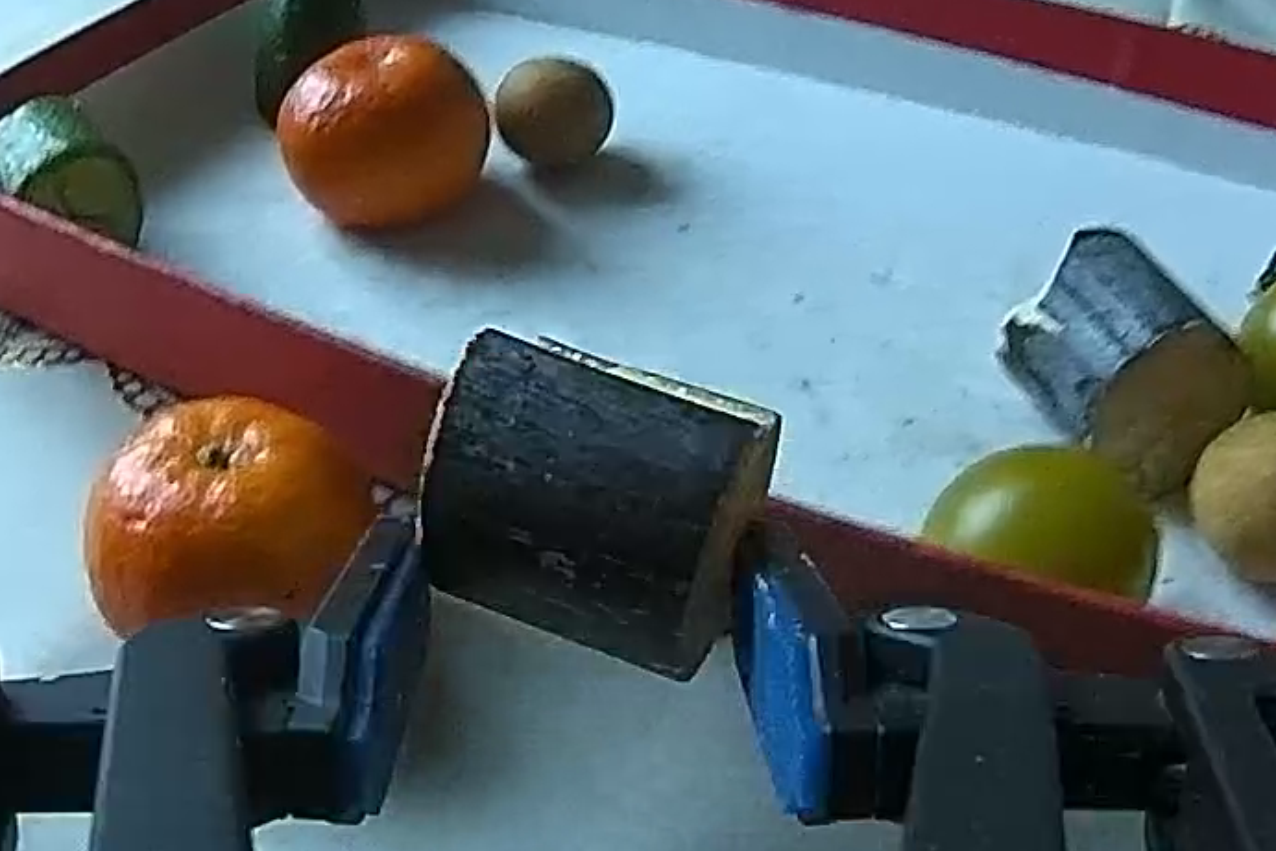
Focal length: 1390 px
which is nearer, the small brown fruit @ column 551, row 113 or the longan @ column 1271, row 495 the longan
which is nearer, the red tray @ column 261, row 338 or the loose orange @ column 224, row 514 the loose orange
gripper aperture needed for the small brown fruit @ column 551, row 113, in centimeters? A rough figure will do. Maybe 3 centimeters.
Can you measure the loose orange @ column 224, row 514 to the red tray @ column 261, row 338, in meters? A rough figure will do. 0.04 meters
